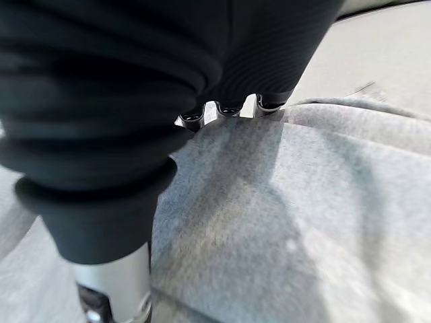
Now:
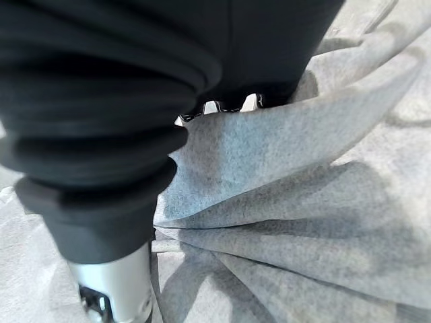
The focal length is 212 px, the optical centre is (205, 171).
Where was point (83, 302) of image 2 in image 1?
on the gripper
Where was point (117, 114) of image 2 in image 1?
on the gripper
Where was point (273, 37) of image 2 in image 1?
on the gripper
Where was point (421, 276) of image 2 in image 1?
out of view
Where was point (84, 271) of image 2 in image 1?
on the gripper
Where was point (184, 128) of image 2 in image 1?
on the gripper
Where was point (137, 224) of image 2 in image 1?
on the gripper
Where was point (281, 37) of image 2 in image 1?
on the gripper
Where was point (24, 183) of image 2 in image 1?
on the gripper
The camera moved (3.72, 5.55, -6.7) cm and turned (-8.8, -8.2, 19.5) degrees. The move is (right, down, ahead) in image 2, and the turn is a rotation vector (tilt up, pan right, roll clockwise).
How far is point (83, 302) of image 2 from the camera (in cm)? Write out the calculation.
Same point in image 1: it moves with the camera, so can't triangulate
Depth ~ 6.9 cm
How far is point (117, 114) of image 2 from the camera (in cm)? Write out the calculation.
Same point in image 1: it moves with the camera, so can't triangulate
Depth ~ 4.9 cm
